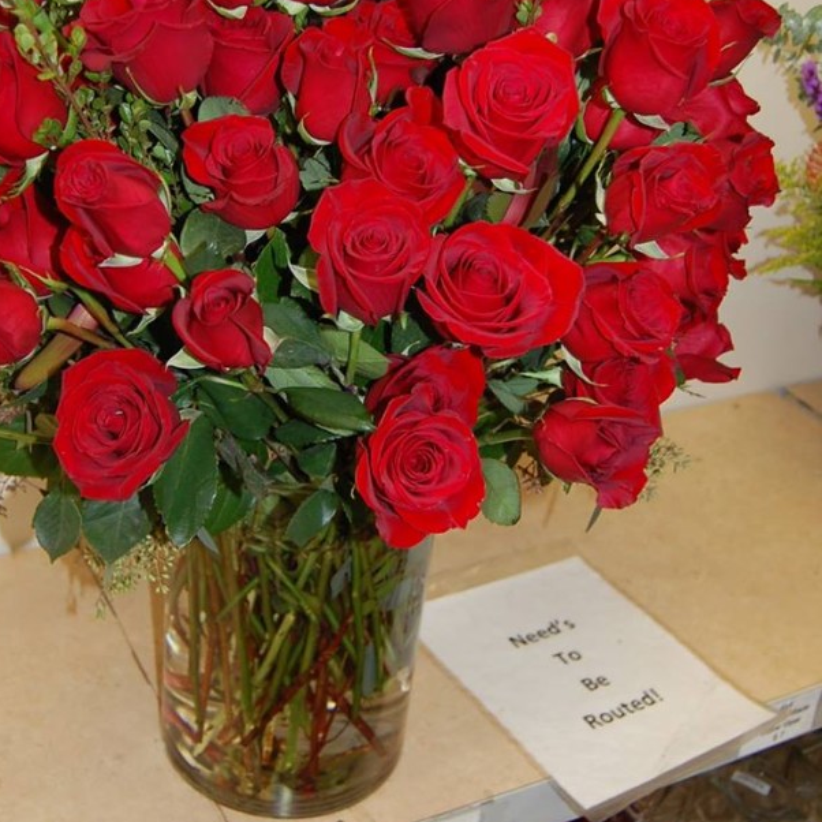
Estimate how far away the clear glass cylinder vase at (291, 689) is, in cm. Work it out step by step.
Endpoints: (269, 523), (269, 818)
Real size ≈ 19.2 cm
Apparent size = 818 − 523 = 295 px
Focal length ≈ 1200 px
Distance from the camera = focal length × real size ÷ apparent size = 1200 × 19.2 ÷ 295 = 78.1 cm
